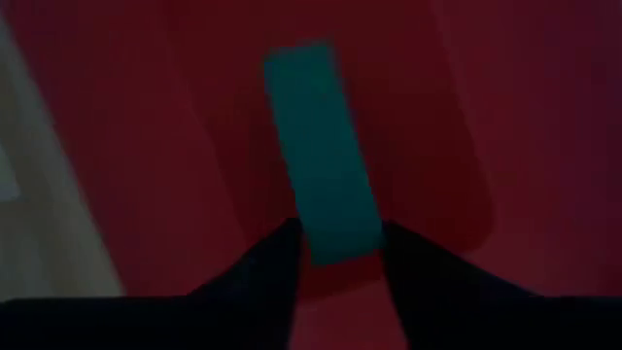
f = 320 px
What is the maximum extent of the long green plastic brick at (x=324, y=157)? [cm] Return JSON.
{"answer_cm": 7.0}
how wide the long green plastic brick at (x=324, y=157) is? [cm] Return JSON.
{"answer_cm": 2.3}
